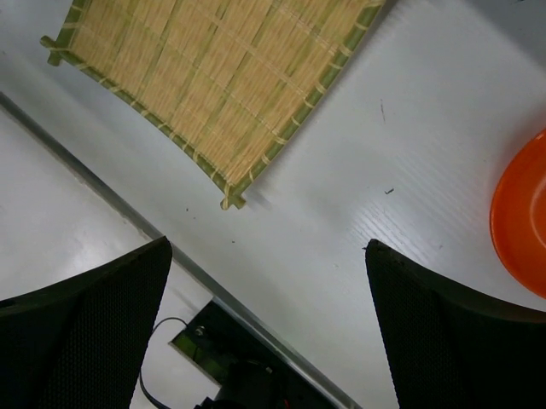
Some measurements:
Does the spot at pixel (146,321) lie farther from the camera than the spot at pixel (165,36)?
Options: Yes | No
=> No
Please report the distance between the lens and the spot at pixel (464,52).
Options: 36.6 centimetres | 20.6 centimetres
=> 20.6 centimetres
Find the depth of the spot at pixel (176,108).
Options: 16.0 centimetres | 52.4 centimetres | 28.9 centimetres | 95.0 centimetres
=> 28.9 centimetres
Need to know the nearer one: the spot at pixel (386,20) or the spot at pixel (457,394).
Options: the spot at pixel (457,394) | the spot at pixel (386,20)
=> the spot at pixel (457,394)
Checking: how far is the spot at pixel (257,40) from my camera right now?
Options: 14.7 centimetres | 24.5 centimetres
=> 24.5 centimetres
